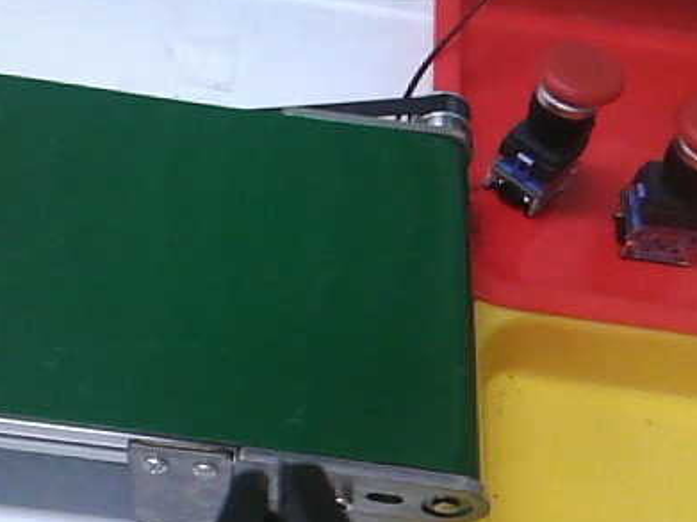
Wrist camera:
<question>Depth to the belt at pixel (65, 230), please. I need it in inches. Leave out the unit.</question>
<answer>12.0</answer>
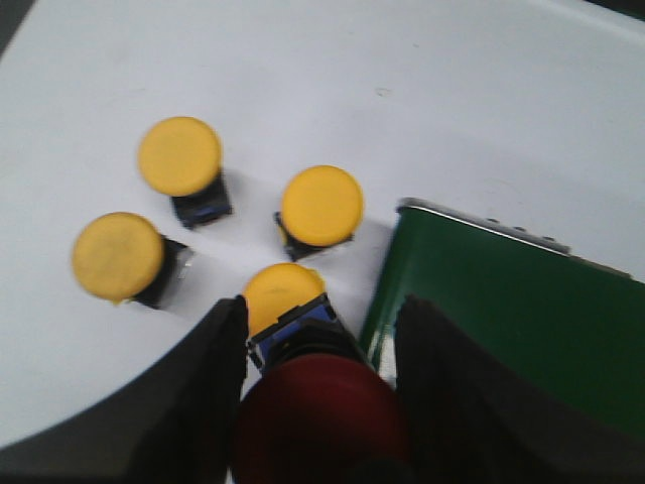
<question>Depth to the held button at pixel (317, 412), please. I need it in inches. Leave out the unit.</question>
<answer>4.0</answer>
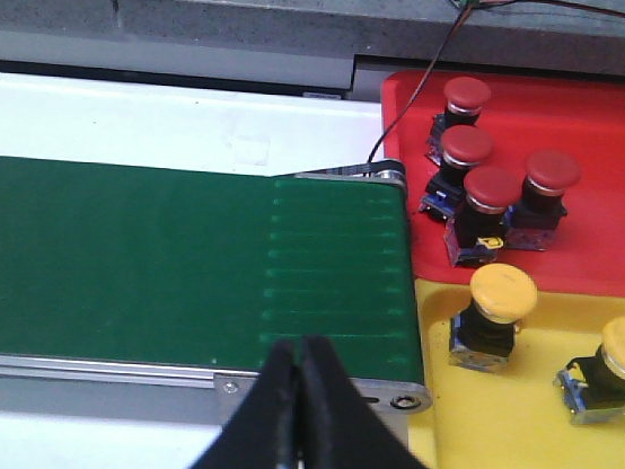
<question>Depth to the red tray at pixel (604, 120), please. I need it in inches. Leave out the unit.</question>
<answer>21.8</answer>
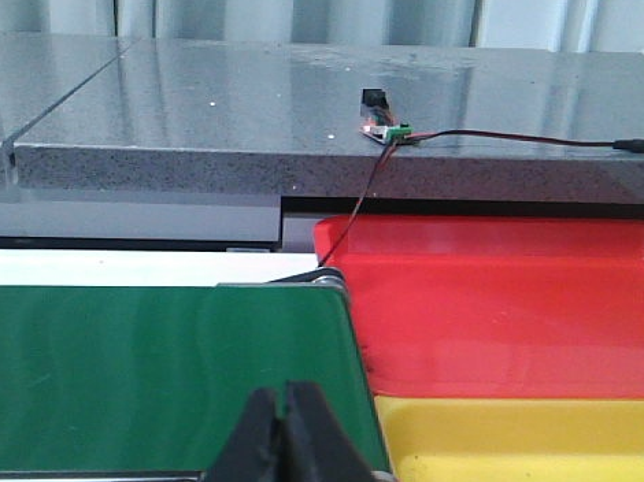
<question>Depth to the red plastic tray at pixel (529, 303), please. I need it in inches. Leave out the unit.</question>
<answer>21.3</answer>
